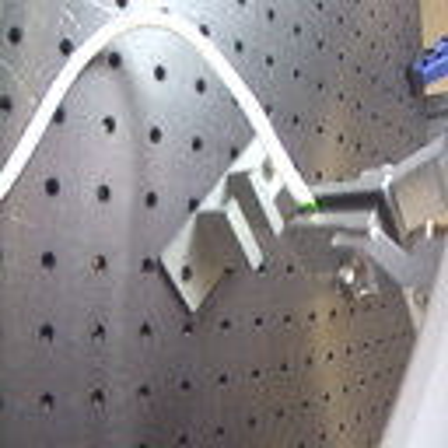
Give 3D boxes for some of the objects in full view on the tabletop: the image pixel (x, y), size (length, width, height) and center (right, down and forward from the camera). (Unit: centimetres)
- gray metal bracket: [218, 236], [8.1, 3.1, 2.9], [0.8, -0.1, 19.4] cm

